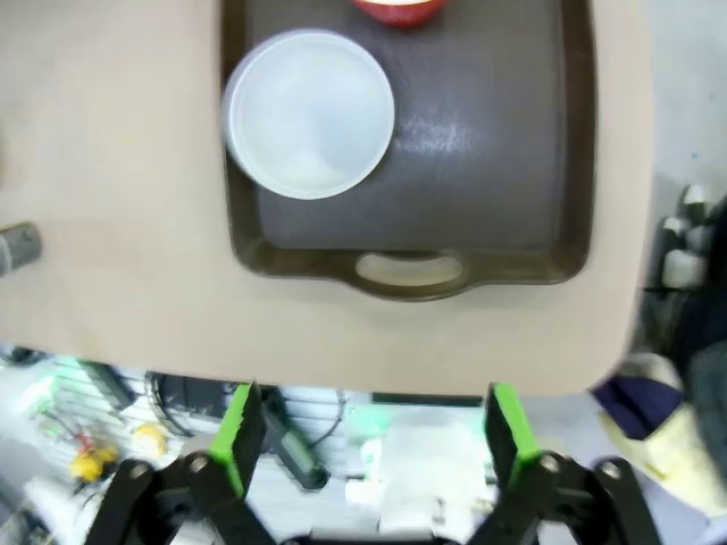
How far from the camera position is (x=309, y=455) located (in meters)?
0.583

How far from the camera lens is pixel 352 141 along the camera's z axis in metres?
0.304

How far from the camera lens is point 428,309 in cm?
35.1

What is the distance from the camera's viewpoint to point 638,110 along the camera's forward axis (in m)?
0.274

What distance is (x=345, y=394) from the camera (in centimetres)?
56.1

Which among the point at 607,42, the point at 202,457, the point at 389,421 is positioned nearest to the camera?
the point at 202,457

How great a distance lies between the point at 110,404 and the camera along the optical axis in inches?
24.33

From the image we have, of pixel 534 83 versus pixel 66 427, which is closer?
pixel 534 83

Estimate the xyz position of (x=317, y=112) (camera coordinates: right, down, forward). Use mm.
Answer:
(-40, -130, 299)

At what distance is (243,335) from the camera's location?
380mm

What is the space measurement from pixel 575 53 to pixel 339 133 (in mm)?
199

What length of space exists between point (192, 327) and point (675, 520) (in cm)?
176.4

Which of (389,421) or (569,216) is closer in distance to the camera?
(569,216)

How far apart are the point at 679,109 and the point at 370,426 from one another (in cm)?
139.9

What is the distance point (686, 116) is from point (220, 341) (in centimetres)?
152.9

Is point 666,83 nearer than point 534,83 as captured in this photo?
No

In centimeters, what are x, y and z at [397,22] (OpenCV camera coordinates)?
(2.0, -18.7, 25.7)

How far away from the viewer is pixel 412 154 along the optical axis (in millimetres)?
308

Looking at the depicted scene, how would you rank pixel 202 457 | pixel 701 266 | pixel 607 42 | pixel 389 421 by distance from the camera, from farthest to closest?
pixel 701 266, pixel 389 421, pixel 607 42, pixel 202 457

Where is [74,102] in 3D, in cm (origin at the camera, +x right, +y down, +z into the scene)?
(-29.6, -18.0, 31.1)

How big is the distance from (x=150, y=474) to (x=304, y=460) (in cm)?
53.4

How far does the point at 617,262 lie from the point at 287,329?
0.999ft

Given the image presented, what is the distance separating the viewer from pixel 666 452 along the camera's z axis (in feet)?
2.408
